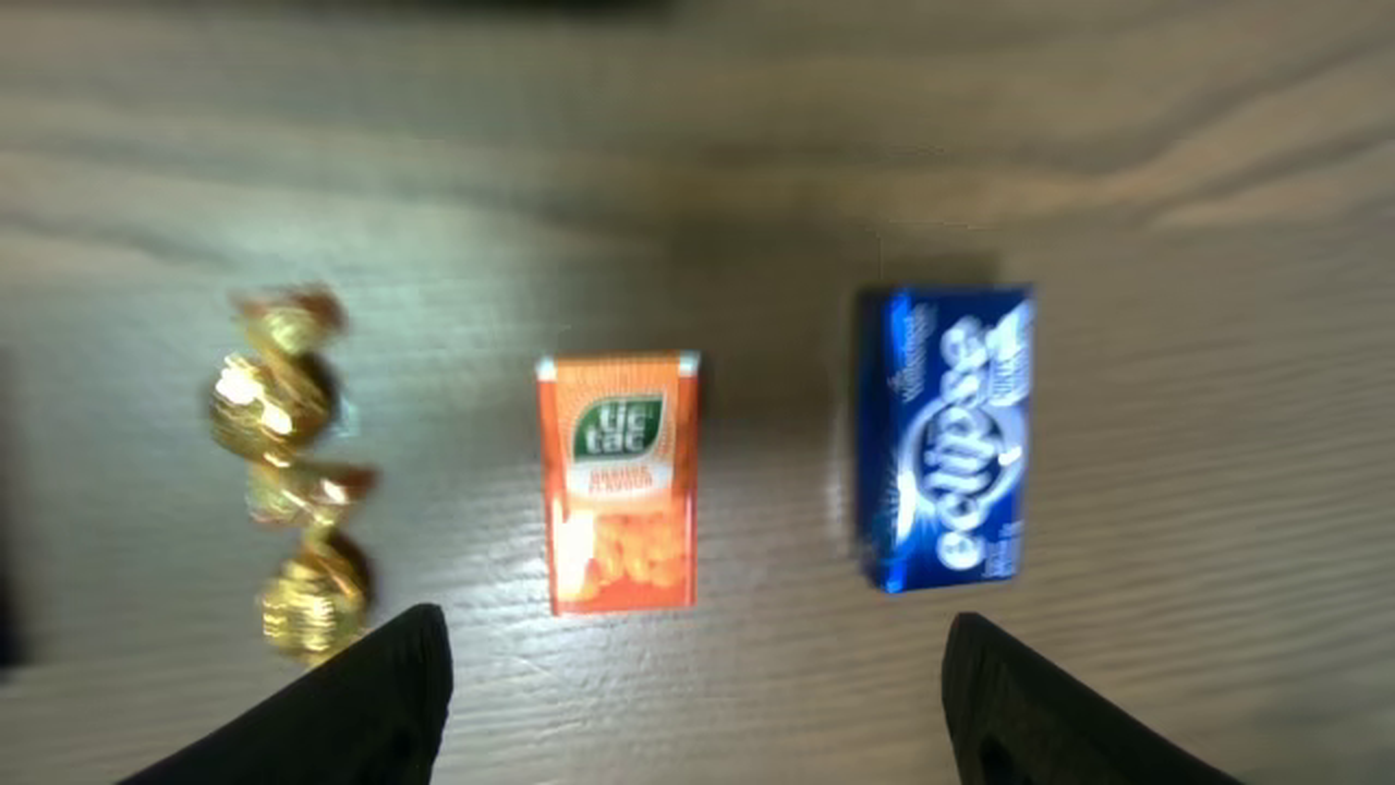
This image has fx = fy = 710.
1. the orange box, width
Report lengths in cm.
Around 3.6cm.
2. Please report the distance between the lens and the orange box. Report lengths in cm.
Around 16.6cm.
